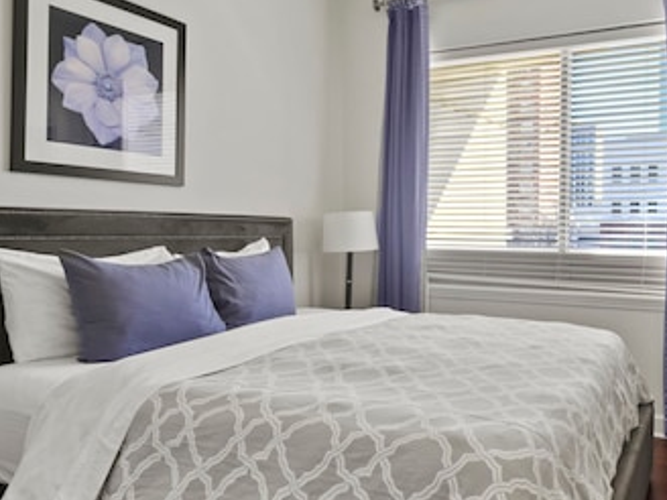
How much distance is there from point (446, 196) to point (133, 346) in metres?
2.36

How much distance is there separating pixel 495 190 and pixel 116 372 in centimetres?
262

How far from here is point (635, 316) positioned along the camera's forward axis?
11.1ft

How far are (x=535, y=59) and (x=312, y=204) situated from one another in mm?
1781

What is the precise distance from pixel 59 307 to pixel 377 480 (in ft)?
5.23

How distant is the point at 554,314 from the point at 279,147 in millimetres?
2022

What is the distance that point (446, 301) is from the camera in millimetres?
4085

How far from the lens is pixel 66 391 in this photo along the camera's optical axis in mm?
2081

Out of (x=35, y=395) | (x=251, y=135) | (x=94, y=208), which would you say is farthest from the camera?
(x=251, y=135)

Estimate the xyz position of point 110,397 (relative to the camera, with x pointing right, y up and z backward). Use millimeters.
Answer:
(-620, -422, -1977)

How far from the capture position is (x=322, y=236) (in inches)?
171

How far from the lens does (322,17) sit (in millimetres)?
4327

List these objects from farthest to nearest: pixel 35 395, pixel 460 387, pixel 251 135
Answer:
1. pixel 251 135
2. pixel 35 395
3. pixel 460 387

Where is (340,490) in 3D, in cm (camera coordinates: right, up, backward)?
(3, -55, -148)

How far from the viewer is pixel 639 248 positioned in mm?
3358

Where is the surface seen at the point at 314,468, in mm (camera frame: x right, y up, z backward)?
(-33, -519, -1538)

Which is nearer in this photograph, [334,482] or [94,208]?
[334,482]

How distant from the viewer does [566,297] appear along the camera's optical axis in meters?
3.60

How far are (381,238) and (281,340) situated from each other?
6.10 feet

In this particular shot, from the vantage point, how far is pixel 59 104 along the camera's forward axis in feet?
9.47

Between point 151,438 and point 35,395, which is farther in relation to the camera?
point 35,395

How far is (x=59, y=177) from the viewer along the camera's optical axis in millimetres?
2921

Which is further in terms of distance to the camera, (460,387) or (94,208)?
(94,208)
